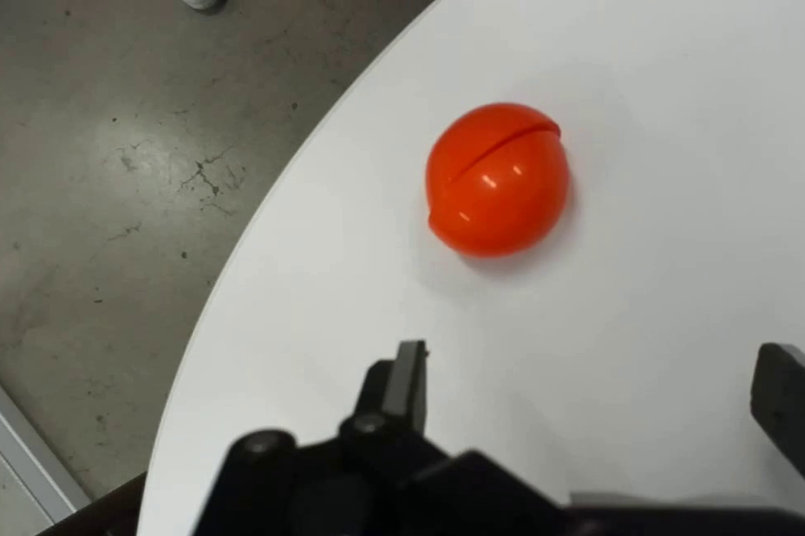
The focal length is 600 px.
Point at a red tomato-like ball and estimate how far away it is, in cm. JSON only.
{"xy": [497, 166], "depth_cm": 21.8}
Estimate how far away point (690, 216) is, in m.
0.243
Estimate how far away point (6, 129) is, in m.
1.235
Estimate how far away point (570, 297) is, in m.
0.260
